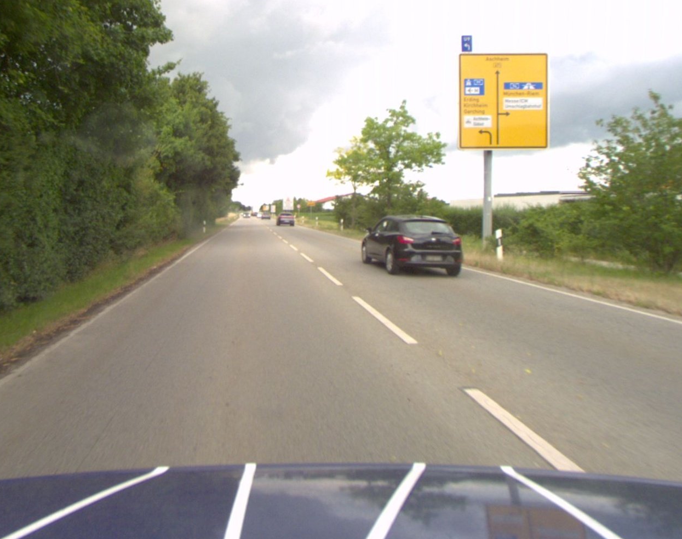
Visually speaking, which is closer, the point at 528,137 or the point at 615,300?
the point at 615,300

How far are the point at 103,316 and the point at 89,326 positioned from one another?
0.75 meters

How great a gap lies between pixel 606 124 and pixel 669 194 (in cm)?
188

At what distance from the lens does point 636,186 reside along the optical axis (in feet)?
36.4

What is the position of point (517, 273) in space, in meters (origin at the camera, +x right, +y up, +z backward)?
(3.98, -0.01, -12.82)

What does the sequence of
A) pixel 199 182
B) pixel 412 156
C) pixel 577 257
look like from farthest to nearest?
1. pixel 199 182
2. pixel 412 156
3. pixel 577 257

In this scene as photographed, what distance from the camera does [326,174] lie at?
121 feet

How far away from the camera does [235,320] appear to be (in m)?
7.56

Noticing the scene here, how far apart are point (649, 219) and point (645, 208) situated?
0.96 metres

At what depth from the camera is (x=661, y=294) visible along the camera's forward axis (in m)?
10.3

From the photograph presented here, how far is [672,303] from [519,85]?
12.2m

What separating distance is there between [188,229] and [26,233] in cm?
2346

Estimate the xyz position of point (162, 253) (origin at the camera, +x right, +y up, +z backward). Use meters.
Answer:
(-6.85, 0.59, -18.06)

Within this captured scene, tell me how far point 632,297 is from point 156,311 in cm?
838

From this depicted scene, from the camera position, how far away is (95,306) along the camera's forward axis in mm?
8169

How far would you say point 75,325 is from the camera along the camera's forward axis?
7.04m

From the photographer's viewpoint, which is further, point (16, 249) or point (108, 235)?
point (108, 235)

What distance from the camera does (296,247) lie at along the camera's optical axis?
21130mm

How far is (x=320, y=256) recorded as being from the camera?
56.7ft

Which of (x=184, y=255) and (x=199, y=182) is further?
(x=199, y=182)

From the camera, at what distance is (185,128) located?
20.9m

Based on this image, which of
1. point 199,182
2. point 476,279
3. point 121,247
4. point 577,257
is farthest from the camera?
point 199,182

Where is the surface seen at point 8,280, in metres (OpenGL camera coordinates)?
(-5.14, -0.20, -6.95)
